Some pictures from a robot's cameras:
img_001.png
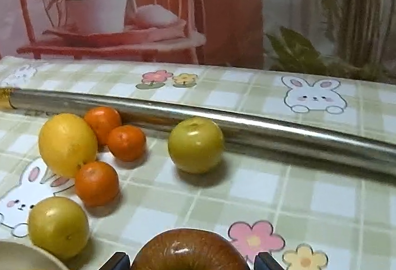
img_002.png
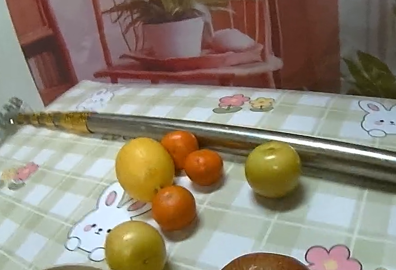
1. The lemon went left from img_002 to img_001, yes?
yes
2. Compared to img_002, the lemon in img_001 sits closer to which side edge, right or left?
left
